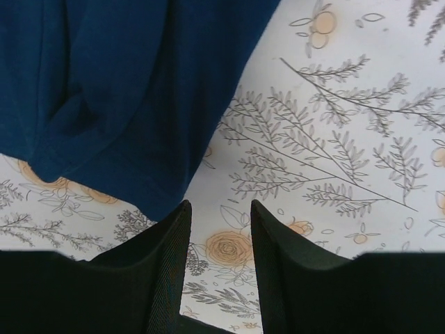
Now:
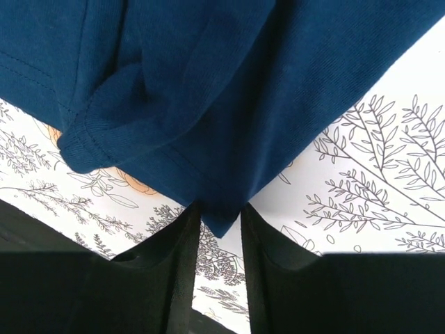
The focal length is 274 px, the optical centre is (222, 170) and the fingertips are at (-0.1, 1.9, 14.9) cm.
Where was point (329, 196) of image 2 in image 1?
[245, 172]
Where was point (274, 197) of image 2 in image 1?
[207, 182]
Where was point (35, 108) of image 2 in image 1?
[5, 146]
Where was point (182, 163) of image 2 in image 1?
[130, 168]
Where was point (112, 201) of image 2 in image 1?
[81, 217]
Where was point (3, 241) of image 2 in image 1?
out of view
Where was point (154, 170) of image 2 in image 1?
[108, 175]
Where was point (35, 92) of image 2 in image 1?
[4, 132]
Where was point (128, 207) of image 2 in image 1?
[95, 220]
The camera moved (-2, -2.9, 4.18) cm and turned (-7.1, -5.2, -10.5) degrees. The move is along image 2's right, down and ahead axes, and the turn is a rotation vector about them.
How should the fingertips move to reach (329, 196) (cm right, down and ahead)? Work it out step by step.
Same point in image 1: (245, 172)
Lens distortion: small
With the camera's turn undone = (245, 172) rotated by (7.1, 5.2, 10.5) degrees = (273, 144)
Shift in x = 273 - 329 = -56 px
Pixels from centre = 273 - 222 = 51 px
Depth = (focal length * move right - pixels from centre * move ahead) / shift = (274 * (-2) - 51 * 4.18) / (-56) = (-548 - 213.18) / (-56) = -761.18 / (-56) = 13.6 cm
Right of the camera = (x - centre x) * depth / focal length = (329 - 222) * 13.6 / 274 = 5.3 cm
Down from the camera = (y - centre y) * depth / focal length = (196 - 170) * 13.6 / 274 = 1.3 cm
From the fingertips = (right, down, depth) - fingertips = (5.3, 1.3, 13.6) - (-0.1, 1.9, 14.9) = (5.4, -0.6, -1.3) cm
Between the fingers? no
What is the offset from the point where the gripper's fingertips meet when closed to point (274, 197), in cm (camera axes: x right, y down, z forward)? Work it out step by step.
Same point in image 1: (207, 182)
Lens distortion: small
With the camera's turn undone = (207, 182) rotated by (7.1, 5.2, 10.5) degrees = (233, 147)
Shift in y = 147 - 197 = -50 px
Pixels from centre = 147 - 170 = -23 px
Depth = (focal length * move down - pixels from centre * move ahead) / shift = (274 * (-2.9) - (-23) * 4.18) / (-50) = (-794.6 - (-96.14)) / (-50) = -698.46 / (-50) = 14.0 cm
Right of the camera = (x - centre x) * depth / focal length = (274 - 222) * 14.0 / 274 = 2.7 cm
Down from the camera = (y - centre y) * depth / focal length = (197 - 170) * 14.0 / 274 = 1.4 cm
From the fingertips = (right, down, depth) - fingertips = (2.7, 1.4, 14.0) - (-0.1, 1.9, 14.9) = (2.8, -0.5, -0.9) cm
Between the fingers? maybe
